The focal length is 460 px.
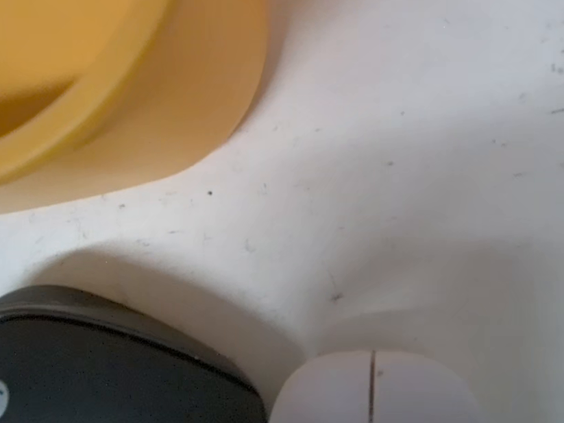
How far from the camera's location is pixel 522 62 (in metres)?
0.120

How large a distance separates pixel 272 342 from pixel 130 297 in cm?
4.7

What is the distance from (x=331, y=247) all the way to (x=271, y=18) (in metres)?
0.067

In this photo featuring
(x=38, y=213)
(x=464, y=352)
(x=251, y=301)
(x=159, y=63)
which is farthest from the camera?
(x=38, y=213)

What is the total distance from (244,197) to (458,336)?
72 millimetres

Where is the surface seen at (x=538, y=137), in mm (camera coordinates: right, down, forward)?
(70, -19, 116)

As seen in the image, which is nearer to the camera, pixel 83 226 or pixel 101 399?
pixel 101 399

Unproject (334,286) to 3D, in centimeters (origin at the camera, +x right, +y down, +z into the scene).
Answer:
(1.6, 2.0, 13.0)

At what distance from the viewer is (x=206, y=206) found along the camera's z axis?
0.145 m

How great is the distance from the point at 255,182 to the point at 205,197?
1.6 centimetres

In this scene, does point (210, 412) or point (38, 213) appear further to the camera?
point (38, 213)

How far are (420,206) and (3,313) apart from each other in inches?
4.43

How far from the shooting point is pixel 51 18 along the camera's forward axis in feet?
0.536

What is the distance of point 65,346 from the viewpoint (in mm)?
124

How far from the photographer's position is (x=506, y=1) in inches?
4.83

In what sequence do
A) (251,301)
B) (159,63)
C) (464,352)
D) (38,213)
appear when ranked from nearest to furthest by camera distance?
(159,63) → (464,352) → (251,301) → (38,213)

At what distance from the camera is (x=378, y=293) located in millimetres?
126

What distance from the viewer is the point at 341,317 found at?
129 millimetres

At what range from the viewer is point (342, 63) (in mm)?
135

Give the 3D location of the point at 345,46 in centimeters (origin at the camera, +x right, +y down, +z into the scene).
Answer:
(2.0, -4.5, 13.6)

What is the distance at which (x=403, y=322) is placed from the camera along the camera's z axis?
0.404 feet

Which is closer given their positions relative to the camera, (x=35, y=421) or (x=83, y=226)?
(x=35, y=421)

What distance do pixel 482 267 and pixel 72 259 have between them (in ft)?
0.412
